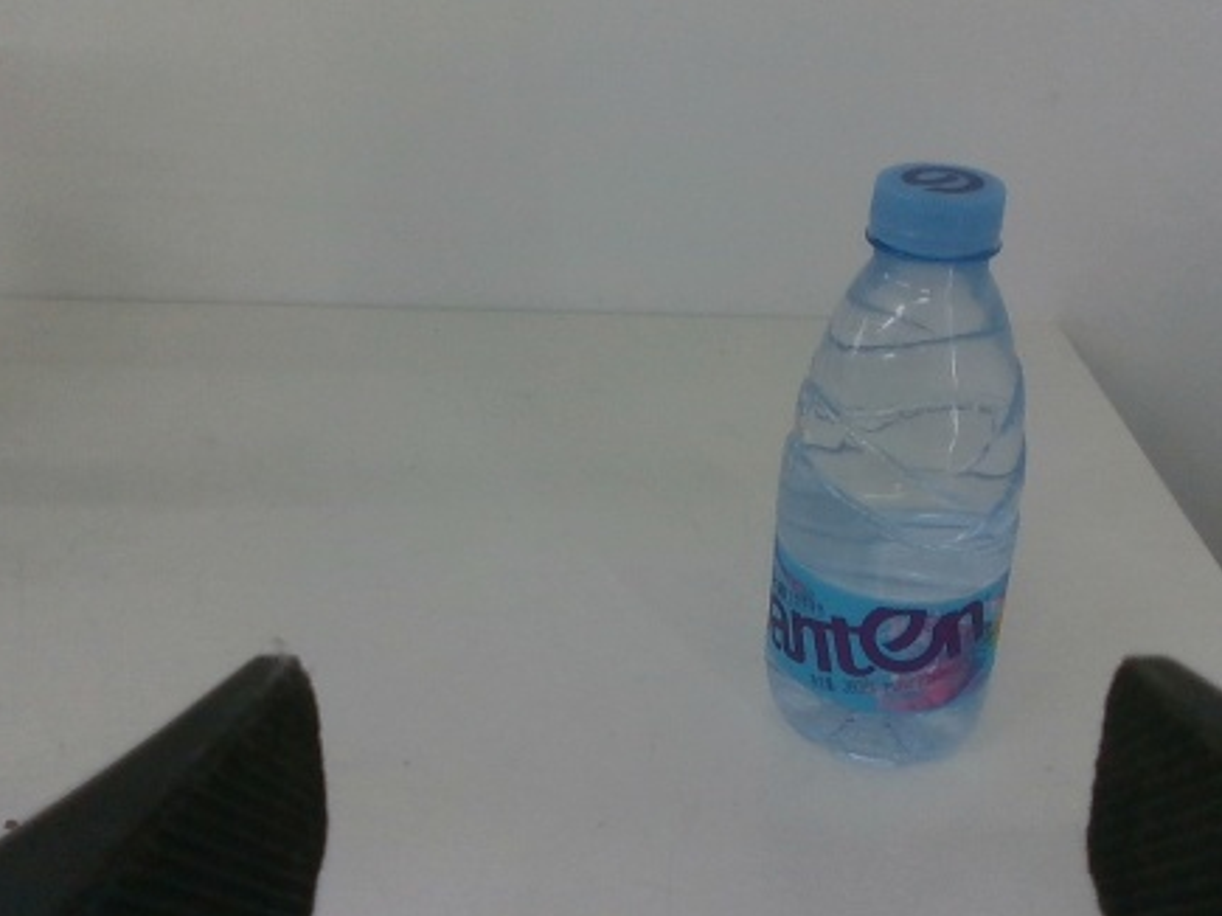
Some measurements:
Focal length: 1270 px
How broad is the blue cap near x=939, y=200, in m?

0.030 metres, roughly.

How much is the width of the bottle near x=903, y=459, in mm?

roughly 64 millimetres

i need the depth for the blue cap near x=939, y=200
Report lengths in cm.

30.1 centimetres or so.

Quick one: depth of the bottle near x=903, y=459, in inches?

Approximately 12.8 inches.

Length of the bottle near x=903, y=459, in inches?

Around 6.6 inches, longest side.

